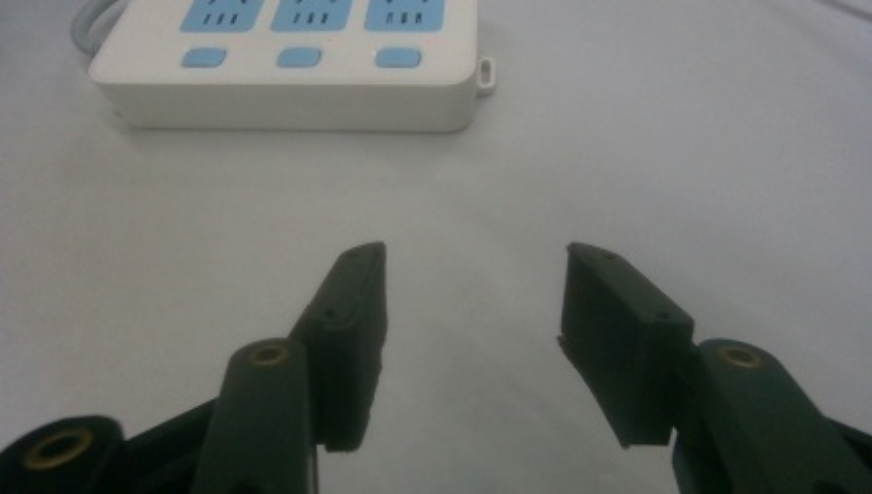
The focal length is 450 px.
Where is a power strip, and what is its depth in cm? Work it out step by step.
Pixel: (206, 64)
Edges: (91, 65), (494, 65)
Size in pixels = 494 − 91 = 403 px
Physical size ≈ 17.9 cm
Distance from the camera = focal length × physical size ÷ size in pixels = 450 × 17.9 ÷ 403 = 20.0 cm
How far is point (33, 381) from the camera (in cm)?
15.6
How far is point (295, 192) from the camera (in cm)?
19.1
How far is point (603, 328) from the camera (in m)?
0.083
